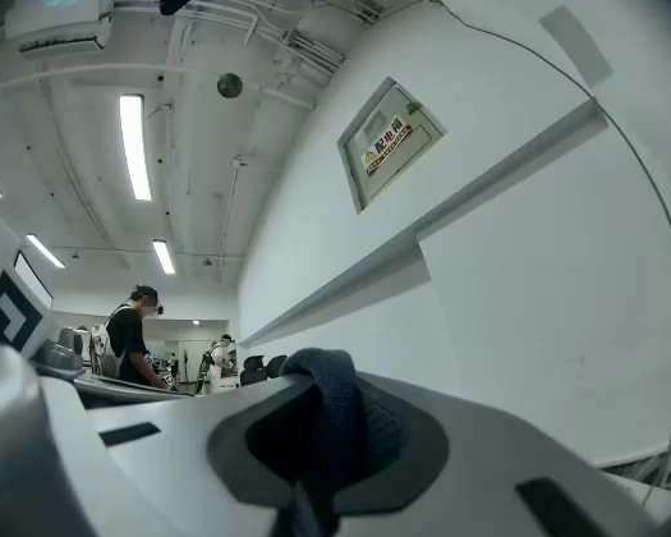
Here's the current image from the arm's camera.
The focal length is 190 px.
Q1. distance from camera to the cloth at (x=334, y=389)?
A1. About 0.079 metres.

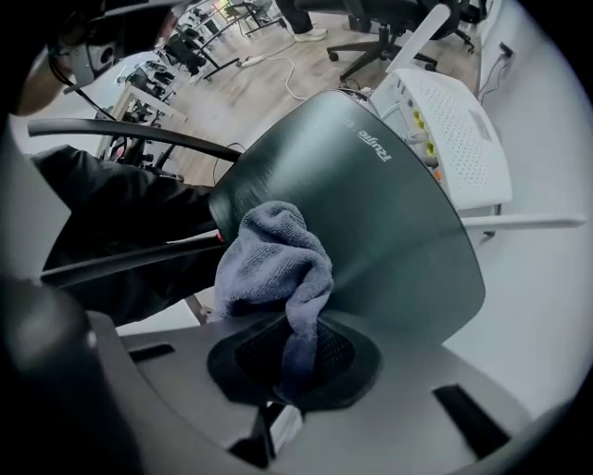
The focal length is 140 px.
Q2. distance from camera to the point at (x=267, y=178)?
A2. About 0.111 metres.

